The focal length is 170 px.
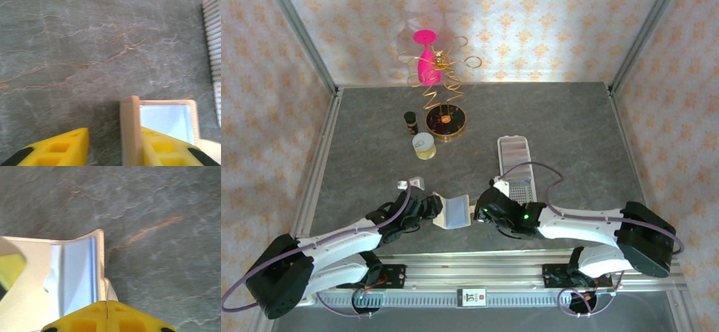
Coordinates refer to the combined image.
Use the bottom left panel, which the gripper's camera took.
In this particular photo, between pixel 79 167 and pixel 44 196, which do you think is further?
pixel 44 196

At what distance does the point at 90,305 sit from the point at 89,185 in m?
0.158

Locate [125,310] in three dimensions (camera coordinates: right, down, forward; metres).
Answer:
(0.007, 0.029, 0.080)

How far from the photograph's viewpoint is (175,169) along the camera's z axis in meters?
0.151

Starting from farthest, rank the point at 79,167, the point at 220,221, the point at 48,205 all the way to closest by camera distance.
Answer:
1. the point at 48,205
2. the point at 79,167
3. the point at 220,221

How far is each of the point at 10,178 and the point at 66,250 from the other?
219 millimetres

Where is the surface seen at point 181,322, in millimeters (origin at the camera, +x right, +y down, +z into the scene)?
(57, 60, 138)

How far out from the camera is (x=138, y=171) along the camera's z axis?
170mm

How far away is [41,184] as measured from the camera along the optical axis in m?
0.251

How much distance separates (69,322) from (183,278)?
0.345ft

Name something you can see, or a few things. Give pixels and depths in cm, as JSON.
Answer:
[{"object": "card", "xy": [76, 273], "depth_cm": 17.1}]

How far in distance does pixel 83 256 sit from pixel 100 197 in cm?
7.2

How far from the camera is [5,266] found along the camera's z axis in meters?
0.160

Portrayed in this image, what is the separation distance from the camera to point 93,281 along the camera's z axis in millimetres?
153

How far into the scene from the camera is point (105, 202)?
18.7 cm

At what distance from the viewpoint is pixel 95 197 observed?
0.195 m

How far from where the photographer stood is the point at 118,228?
0.576 feet

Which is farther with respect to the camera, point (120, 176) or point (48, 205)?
point (48, 205)
